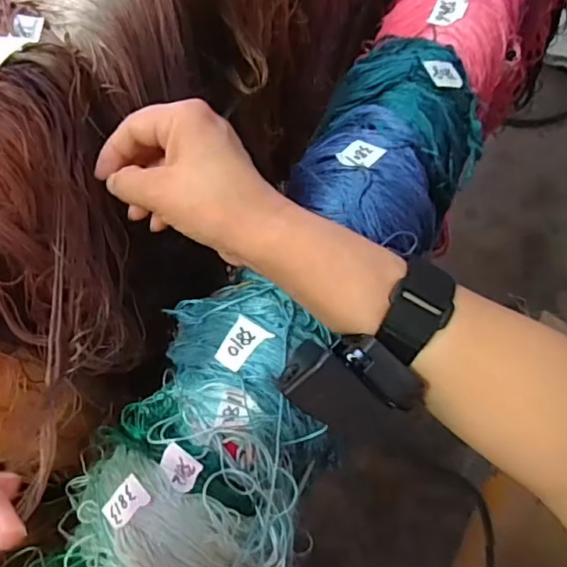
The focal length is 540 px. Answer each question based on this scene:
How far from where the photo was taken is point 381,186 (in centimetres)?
32.7

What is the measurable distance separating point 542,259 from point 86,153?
1.273 meters

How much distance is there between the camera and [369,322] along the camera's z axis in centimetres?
26.0

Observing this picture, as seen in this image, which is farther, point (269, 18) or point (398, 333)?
point (269, 18)

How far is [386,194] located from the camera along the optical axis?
32.9 cm

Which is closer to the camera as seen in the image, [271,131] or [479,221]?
[271,131]

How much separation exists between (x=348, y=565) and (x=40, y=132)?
1.142 metres

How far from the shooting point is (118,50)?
0.990 feet

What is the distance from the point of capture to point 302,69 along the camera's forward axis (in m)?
0.562

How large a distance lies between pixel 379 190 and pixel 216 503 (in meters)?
0.197

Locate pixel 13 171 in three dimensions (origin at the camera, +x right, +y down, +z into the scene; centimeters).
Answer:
(-14.6, -6.1, 27.7)

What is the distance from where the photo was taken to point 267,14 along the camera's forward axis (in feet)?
1.431

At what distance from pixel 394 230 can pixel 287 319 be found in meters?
0.087

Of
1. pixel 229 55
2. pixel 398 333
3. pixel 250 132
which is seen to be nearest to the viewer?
pixel 398 333

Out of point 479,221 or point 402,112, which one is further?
point 479,221

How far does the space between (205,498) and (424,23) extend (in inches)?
12.80

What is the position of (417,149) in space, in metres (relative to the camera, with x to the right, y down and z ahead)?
(0.079, -0.082, 0.344)

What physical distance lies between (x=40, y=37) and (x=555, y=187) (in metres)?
1.311

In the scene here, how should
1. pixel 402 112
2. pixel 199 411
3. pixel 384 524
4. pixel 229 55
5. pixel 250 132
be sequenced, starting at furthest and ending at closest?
pixel 384 524, pixel 250 132, pixel 229 55, pixel 402 112, pixel 199 411

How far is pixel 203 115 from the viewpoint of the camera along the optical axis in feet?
0.869

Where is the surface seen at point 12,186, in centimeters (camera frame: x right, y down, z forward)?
(-14.8, -5.3, 27.8)

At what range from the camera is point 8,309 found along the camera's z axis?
0.303 meters

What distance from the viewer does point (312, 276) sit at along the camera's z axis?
0.260m
